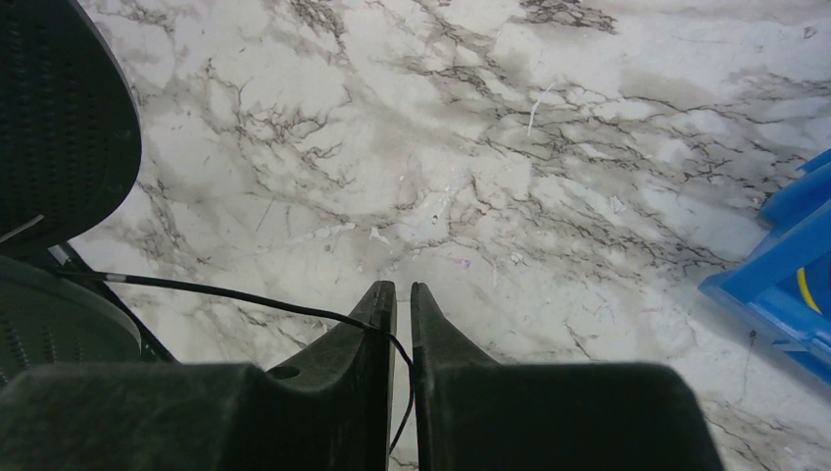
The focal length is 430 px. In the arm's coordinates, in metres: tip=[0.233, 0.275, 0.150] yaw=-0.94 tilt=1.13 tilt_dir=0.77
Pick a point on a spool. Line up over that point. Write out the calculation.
Spool: pixel (59, 128)
Going straight down, the gripper lands at: (472, 313)
Offset right in the image ≈ -0.068 m
Offset up in the image ≈ 0.037 m
Image right, in the arm's axes = (cos(yaw), sin(yaw)) = (cos(-0.94), sin(-0.94)) = (0.590, -0.808)
Image up, in the arm's axes = (-sin(yaw), cos(yaw)) = (0.808, 0.590)
Move = offset right × image right + offset up × image up = -0.068 × (0.590, -0.808) + 0.037 × (0.808, 0.590) = (-0.010, 0.077) m
Target = tip + move = (0.233, 0.275) + (-0.010, 0.077) = (0.223, 0.352) m
Distance to move = √((-0.010)² + 0.077²) = 0.078 m
Lined up to begin with (within 0.02 m)? 0.078 ≥ 0.02, so no
